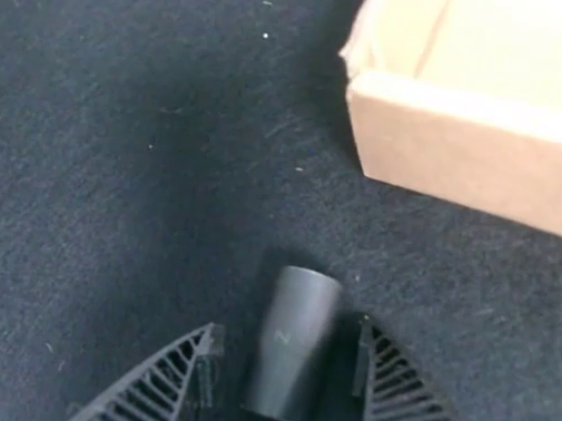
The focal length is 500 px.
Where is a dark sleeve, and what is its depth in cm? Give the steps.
Location: (292, 344)
Opposite edges: (270, 418), (315, 271)
Size in pixels = sqrt((315 - 270)**2 + (418 - 271)**2) = 154 px
True size ~ 4.2 cm
Depth = focal length * true size / size in pixels = 500 * 4.2 / 154 = 13.6 cm
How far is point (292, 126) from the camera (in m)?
0.173
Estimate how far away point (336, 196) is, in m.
0.161
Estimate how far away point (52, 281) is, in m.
0.186
